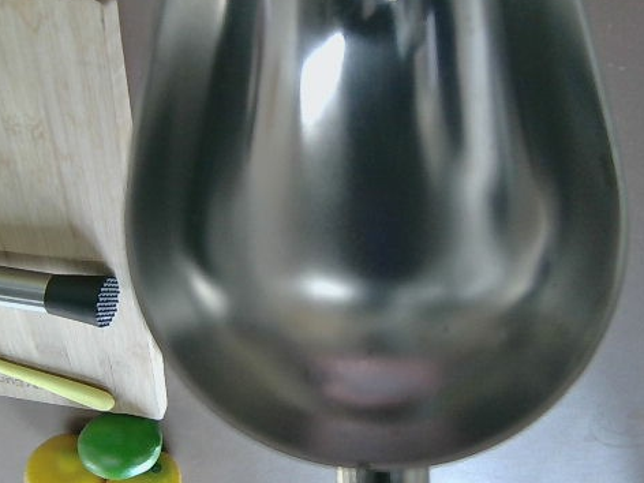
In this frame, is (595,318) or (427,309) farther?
(595,318)

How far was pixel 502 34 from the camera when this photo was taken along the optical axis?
14.0cm

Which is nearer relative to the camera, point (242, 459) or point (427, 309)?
point (427, 309)

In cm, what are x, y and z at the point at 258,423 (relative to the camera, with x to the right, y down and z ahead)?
(-1.0, 2.8, 9.7)

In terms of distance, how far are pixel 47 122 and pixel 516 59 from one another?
25.7 cm

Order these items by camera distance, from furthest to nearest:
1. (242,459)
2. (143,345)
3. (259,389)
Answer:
(242,459) > (143,345) > (259,389)

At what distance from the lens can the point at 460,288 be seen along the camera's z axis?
0.104 metres

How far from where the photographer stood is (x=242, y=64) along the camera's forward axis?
0.126 meters

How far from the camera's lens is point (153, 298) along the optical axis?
11.3 centimetres

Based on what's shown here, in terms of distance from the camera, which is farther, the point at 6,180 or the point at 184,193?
the point at 6,180

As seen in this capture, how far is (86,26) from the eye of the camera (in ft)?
0.939

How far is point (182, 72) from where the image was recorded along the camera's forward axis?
134mm

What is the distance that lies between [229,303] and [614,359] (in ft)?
1.228

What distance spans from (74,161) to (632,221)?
299mm

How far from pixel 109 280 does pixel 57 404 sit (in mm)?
202

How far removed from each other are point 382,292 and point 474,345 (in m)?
0.017

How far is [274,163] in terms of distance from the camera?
0.112m

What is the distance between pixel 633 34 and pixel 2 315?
40.8 cm

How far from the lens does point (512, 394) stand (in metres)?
0.108

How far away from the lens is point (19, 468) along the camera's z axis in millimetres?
604

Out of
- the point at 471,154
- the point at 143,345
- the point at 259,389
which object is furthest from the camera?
the point at 143,345

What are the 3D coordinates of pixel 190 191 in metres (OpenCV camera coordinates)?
(-0.024, -0.009, 0.115)

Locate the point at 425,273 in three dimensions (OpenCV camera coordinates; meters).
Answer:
(0.017, 0.005, 0.103)
